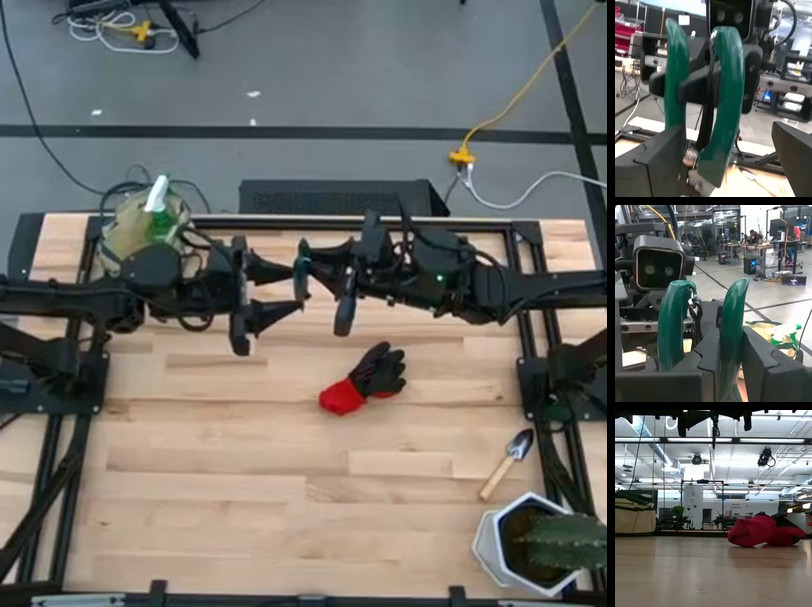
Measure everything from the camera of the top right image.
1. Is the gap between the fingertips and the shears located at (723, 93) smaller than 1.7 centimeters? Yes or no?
no
